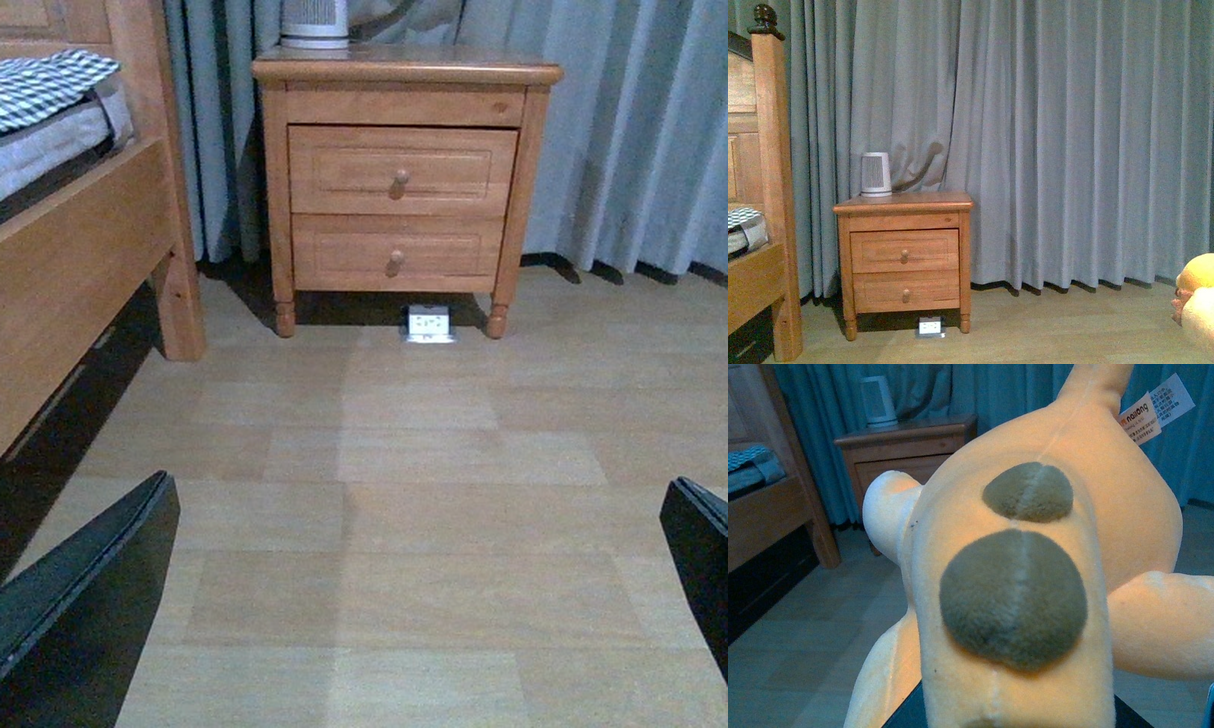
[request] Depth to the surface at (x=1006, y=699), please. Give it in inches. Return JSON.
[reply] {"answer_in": 2.6}
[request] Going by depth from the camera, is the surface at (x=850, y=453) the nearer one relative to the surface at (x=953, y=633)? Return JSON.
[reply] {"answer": false}
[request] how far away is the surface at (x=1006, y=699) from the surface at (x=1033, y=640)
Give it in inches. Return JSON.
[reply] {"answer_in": 0.6}
